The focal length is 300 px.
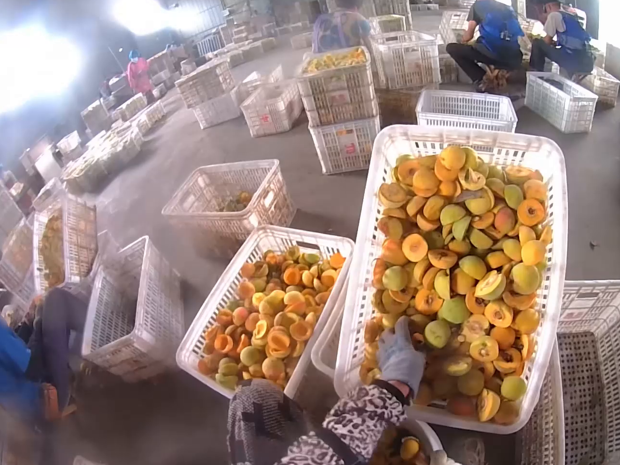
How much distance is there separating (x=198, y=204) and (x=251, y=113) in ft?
3.104

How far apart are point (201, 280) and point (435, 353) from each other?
4.064ft

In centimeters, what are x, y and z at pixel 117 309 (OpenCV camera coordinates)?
(-90.7, 33.3, 112.9)

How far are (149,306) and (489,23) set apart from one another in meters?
2.666

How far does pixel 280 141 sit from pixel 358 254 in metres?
1.690

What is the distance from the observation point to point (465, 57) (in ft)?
5.730

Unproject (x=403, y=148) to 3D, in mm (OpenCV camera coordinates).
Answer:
(191, -178, 577)

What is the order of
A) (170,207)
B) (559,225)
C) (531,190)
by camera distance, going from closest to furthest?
(559,225)
(531,190)
(170,207)

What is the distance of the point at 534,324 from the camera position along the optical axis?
37.2 centimetres

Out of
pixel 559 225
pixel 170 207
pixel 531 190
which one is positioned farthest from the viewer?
pixel 170 207

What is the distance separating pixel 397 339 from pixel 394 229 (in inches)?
7.75

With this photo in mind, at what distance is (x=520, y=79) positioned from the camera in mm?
1567

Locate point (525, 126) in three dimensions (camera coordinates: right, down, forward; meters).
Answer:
(1.517, -0.803, 1.619)

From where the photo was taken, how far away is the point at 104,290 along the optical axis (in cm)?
111.1

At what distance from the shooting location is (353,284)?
1.655 feet

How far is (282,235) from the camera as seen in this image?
36.88 inches

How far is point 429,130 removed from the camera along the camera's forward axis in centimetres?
47.7

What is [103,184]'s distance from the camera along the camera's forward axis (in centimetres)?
266.7

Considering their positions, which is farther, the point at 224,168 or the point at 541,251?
the point at 224,168

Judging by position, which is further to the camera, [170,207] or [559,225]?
[170,207]

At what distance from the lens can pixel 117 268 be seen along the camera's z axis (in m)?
1.212

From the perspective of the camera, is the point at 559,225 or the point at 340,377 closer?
the point at 559,225

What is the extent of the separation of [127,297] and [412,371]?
4.449 ft
